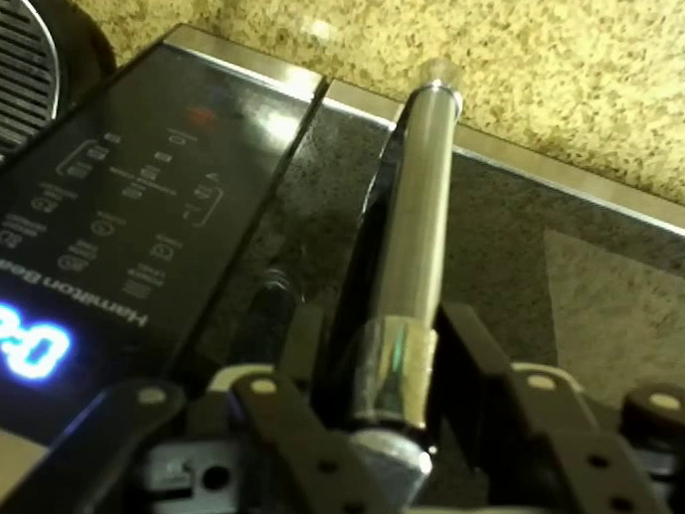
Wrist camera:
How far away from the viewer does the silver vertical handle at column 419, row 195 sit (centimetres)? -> 21.0 cm, roughly.
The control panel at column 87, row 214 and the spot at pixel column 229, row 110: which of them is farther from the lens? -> the spot at pixel column 229, row 110
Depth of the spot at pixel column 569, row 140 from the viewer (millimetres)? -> Looks like 368 mm.
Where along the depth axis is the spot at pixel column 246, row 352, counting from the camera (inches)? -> Estimated at 7.2 in.
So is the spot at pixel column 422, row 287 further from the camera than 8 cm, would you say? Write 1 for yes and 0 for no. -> 1
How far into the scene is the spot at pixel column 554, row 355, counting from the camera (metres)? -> 0.233 m, roughly.
